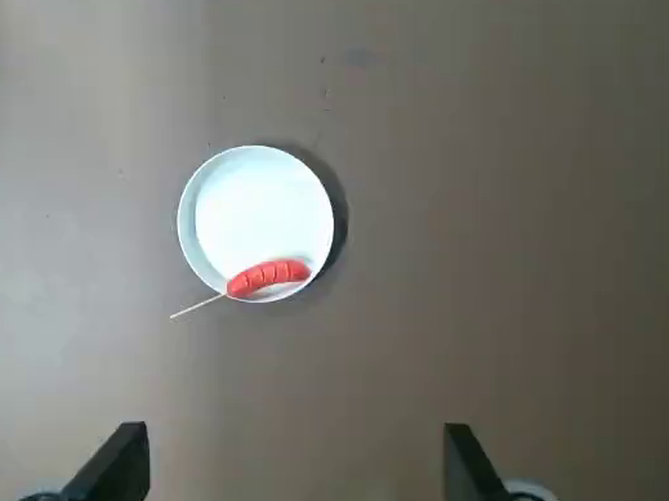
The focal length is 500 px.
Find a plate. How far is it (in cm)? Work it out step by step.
Position in the image: (254, 206)
Opposite edges: (177, 224), (333, 224)
Size in the image = 333 − 177 = 156 px
True size ≈ 18.6 cm
Distance = focal length × true size ÷ size in the image = 500 × 18.6 ÷ 156 = 59.6 cm
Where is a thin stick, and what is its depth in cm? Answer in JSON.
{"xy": [223, 295], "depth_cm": 61.9}
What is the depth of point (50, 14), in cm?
57.9
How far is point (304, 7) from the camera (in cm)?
56.3
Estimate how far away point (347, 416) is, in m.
0.636
